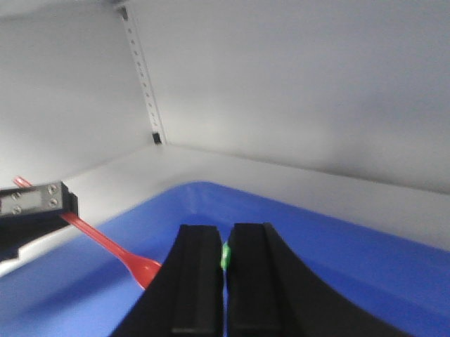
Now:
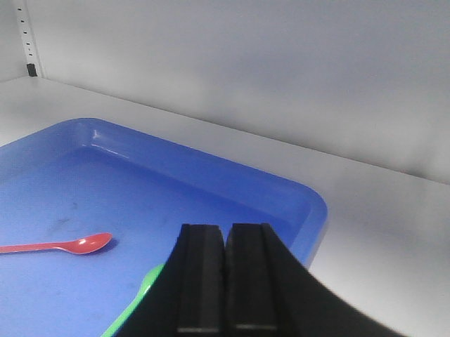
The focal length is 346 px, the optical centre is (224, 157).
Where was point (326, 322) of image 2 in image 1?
on the gripper
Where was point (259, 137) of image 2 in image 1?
[406, 190]
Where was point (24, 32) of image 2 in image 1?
[150, 105]
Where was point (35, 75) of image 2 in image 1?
[160, 143]
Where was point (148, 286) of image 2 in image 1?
out of view
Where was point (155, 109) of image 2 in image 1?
[270, 165]
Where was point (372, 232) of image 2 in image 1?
out of view
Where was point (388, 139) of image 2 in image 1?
out of view
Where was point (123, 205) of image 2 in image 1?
hidden
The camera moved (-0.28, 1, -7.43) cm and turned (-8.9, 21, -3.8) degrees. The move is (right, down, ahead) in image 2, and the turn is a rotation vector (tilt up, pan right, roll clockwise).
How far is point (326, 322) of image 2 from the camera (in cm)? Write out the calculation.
Match in image 1: it moves with the camera, so can't triangulate
Depth ≈ 6.8 cm
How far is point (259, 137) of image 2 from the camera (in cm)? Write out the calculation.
Match in image 1: (406, 190)
Lens distortion: small
With the camera's turn undone = (406, 190) rotated by (8.9, -21, 3.8) degrees = (264, 142)
Disparity in x = 264 − 259 = 5 px, too small to triangulate
Depth ≈ 48.1 cm
